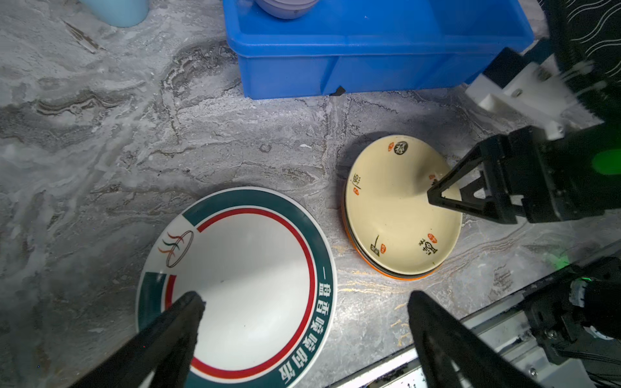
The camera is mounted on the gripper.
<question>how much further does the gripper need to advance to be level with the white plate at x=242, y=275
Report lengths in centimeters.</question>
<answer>approximately 9.7 cm</answer>
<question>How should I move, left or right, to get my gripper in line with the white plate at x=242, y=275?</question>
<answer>left</answer>
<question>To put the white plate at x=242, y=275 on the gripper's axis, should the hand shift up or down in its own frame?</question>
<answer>down</answer>
